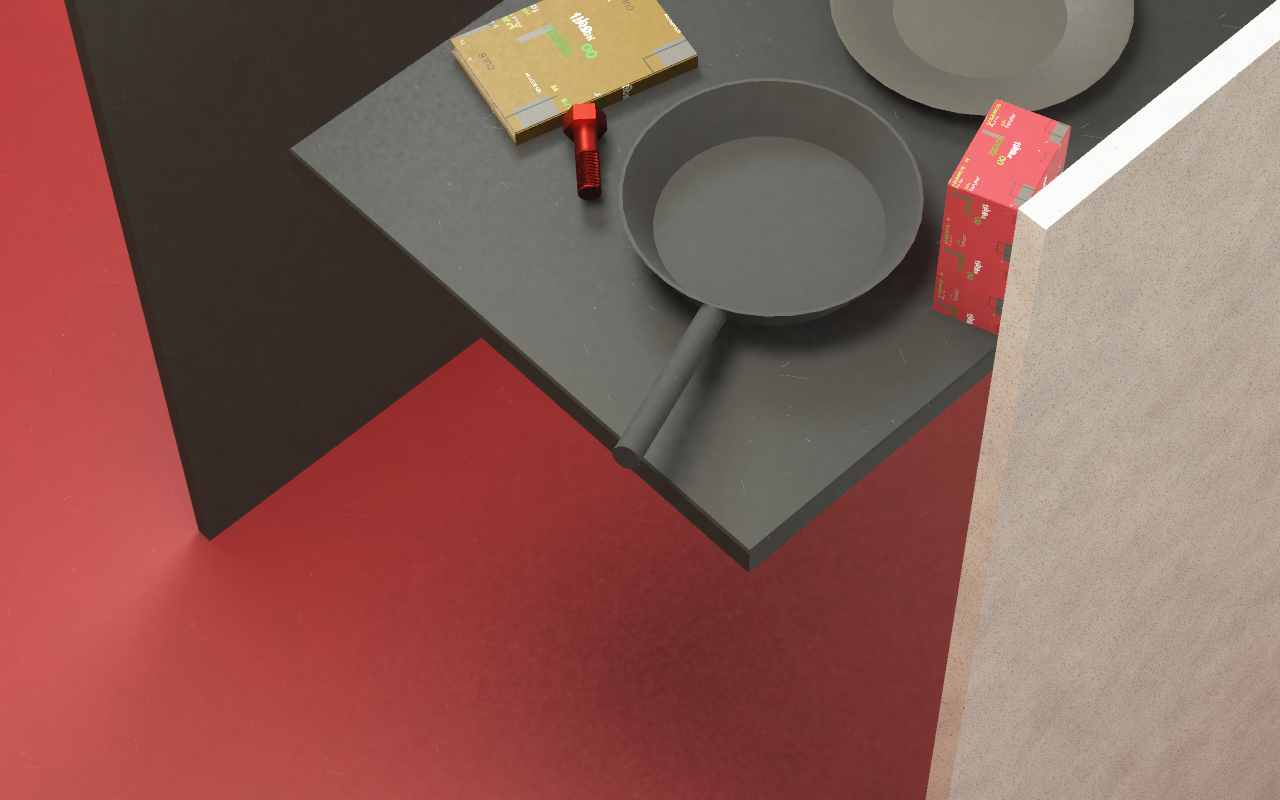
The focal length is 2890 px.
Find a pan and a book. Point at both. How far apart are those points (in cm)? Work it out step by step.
Pan: at (762, 215), depth ≈ 231.5 cm
Book: at (570, 59), depth ≈ 239.6 cm
Gap in the image plane ≈ 20.5 cm
Depth gap = 239.6 − 231.5 = 8.1 cm
Straight-line distance = √(gap in the image plane² + depth gap²) = √(20.5² + 8.1²) = 22.0 cm
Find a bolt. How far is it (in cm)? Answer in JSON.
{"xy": [585, 141], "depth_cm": 233.3}
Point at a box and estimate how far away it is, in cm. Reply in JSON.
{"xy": [990, 209], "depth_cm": 213.6}
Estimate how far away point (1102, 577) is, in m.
2.036
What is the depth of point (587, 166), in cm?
231.9
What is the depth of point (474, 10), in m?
2.965
